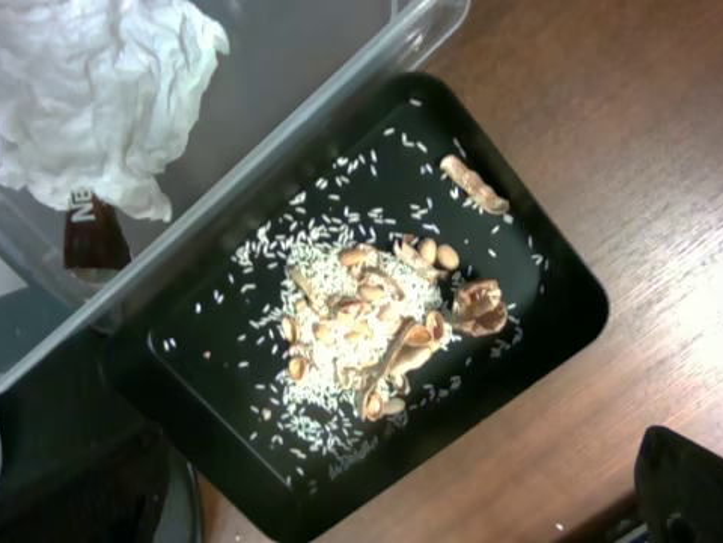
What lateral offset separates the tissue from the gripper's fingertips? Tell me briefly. About 15.7 centimetres to the left.
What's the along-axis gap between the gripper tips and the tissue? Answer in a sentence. That'd be 18.5 centimetres.
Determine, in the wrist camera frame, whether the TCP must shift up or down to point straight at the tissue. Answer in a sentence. I'd say up.
